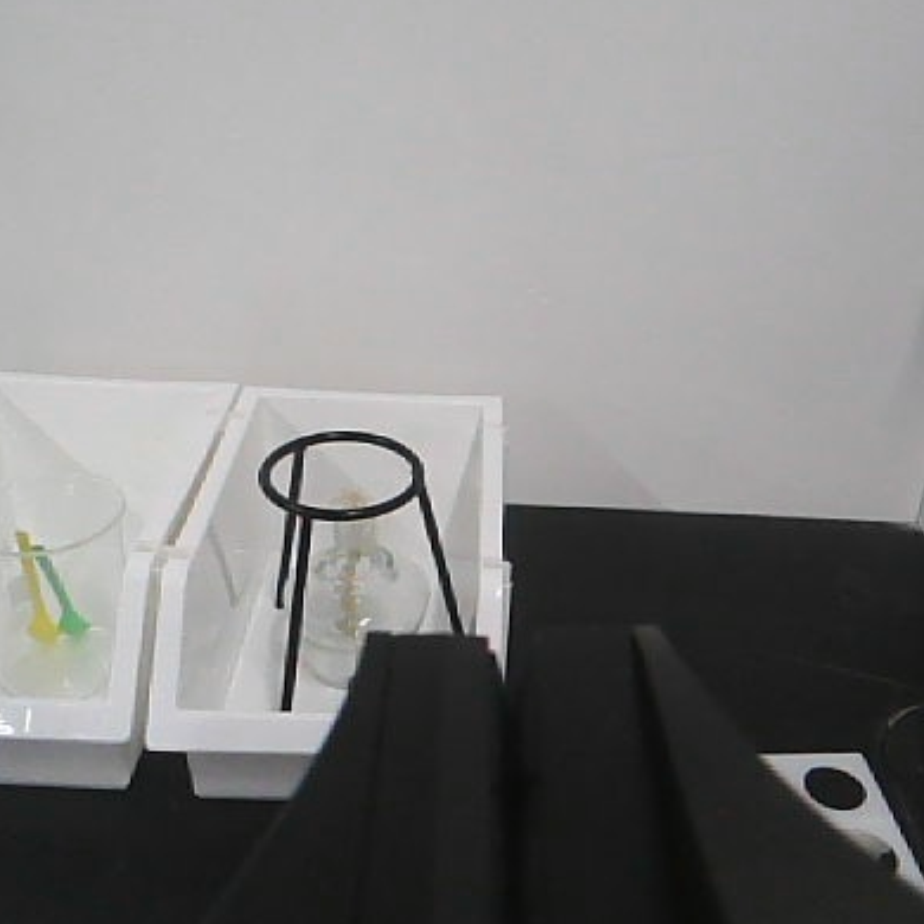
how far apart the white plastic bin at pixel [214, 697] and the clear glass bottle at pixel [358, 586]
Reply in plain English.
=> Roughly 3.5 inches in a straight line.
